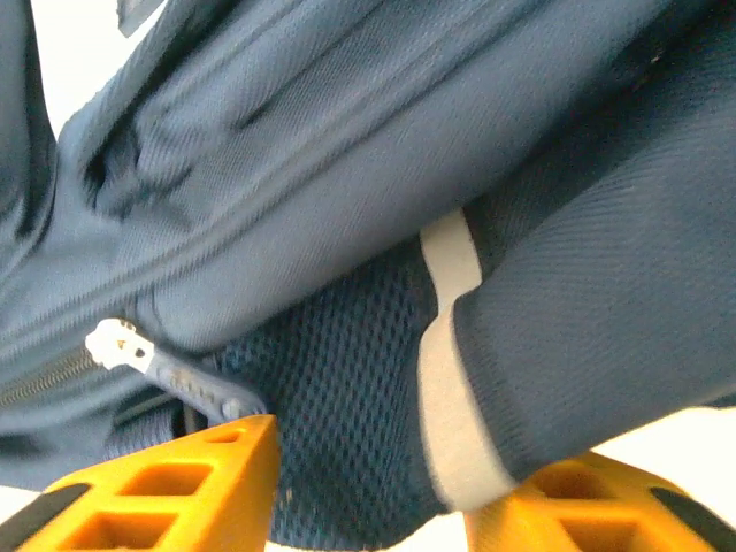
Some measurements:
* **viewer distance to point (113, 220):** 0.098 m
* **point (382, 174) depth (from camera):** 0.075 m
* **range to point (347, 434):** 0.094 m
